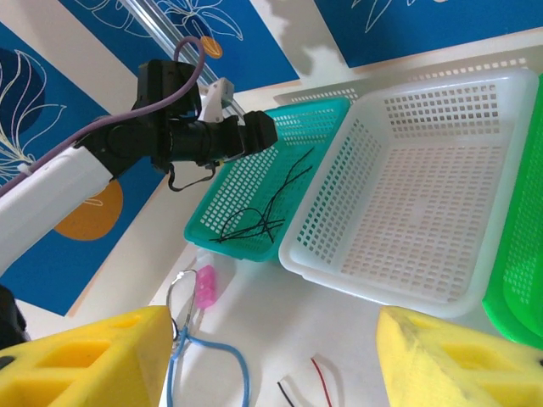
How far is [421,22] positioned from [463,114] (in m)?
0.152

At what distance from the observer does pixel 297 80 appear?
2.379 feet

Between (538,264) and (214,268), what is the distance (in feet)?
1.781

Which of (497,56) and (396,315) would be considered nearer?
(396,315)

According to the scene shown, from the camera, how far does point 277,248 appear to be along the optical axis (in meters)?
0.495

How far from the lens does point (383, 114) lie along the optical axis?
22.94 inches

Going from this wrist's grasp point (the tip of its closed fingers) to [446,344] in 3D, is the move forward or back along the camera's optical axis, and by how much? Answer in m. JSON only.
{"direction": "back", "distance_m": 0.023}

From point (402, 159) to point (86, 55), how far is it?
667mm

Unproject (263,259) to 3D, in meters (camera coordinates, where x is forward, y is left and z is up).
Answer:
(0.502, 0.010, -0.085)

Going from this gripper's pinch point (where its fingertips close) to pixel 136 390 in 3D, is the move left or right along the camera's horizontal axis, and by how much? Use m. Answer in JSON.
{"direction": "left", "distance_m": 0.030}

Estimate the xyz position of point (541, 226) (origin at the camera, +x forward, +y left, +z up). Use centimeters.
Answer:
(38.6, -31.8, -2.7)

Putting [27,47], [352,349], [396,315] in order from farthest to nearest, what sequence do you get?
1. [27,47]
2. [352,349]
3. [396,315]

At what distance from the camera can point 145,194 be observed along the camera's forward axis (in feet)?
2.645

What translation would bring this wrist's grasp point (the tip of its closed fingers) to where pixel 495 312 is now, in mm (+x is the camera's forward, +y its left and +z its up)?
(205, -203, -65)

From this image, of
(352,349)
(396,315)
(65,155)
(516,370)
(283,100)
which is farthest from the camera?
(283,100)

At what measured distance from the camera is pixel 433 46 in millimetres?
509

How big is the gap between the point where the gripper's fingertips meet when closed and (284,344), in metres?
0.460

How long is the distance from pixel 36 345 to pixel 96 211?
745 millimetres

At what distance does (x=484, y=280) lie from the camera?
0.312m

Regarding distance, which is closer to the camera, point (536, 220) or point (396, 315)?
point (396, 315)

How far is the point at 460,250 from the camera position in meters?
0.438

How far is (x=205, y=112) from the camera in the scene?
1.608 feet

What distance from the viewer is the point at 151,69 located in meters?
0.404

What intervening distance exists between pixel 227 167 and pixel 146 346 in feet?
2.185

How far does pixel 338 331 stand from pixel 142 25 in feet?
2.504

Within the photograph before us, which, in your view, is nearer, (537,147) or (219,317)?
(537,147)

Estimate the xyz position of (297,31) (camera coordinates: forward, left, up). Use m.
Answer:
(0.613, -0.051, 0.318)
